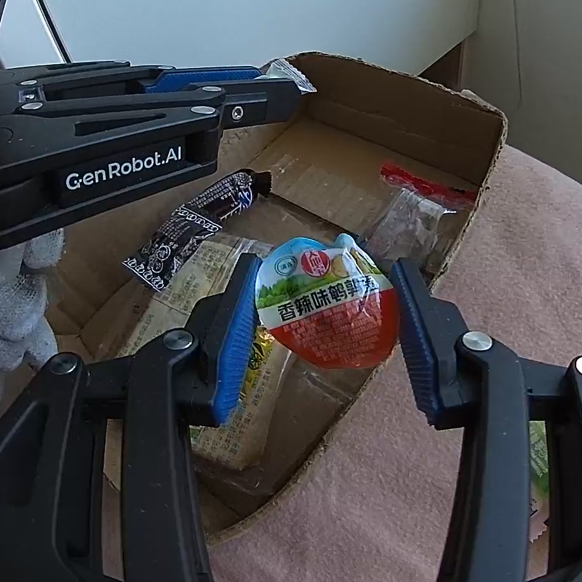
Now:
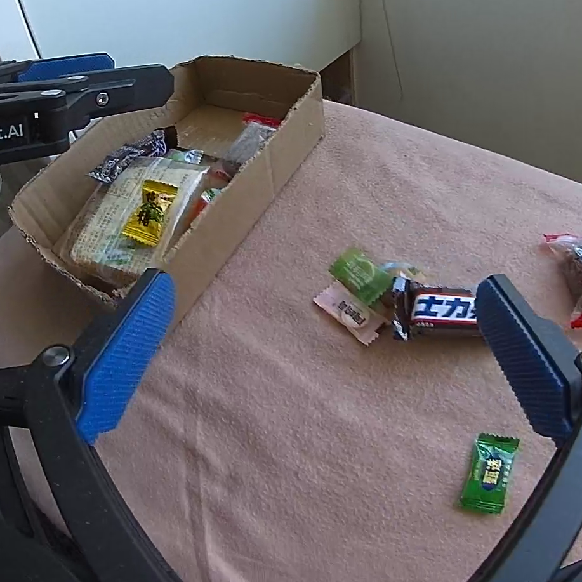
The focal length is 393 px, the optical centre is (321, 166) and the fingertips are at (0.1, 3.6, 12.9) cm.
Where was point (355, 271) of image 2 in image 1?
[538, 448]
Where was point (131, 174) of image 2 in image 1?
[198, 271]
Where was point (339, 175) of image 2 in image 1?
[514, 274]
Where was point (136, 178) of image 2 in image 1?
[209, 278]
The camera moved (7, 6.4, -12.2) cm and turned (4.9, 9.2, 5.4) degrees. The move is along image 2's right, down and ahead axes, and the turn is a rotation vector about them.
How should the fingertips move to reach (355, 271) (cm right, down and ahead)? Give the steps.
In image 1: (538, 448)
Lens distortion: too large to triangulate
Depth by eye ≈ 25.0 cm
Right of the camera ≈ 2.3 cm
Down from the camera ≈ 6.9 cm
Offset = (right, down, depth) - fingertips = (2.3, 6.9, 25.0) - (0.1, 3.6, 12.9) = (2.2, 3.3, 12.1) cm
Between the fingers? no
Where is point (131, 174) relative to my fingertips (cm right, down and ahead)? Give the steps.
In image 1: (198, 271)
Lens distortion: large, but it has little effect on this depth
Corrected for the turn = (198, 271) rotated by (-4.9, -9.2, -5.4) degrees = (133, 332)
Parallax in y = 332 - 174 = 158 px
Pixels from centre = 332 - 166 = 166 px
Depth = (focal length · move down - pixels from centre · move ahead) / parallax = (393 · 6.4 - 166 · (-12.2)) / 158 = (2515.2 - (-2025.2)) / 158 = 4540.4 / 158 = 28.7 cm
Right of the camera ≈ -15.1 cm
Down from the camera ≈ 0.7 cm
Offset = (right, down, depth) - fingertips = (-15.1, 0.7, 28.7) - (0.1, 3.6, 12.9) = (-15.2, -2.9, 15.8) cm
Between the fingers? no
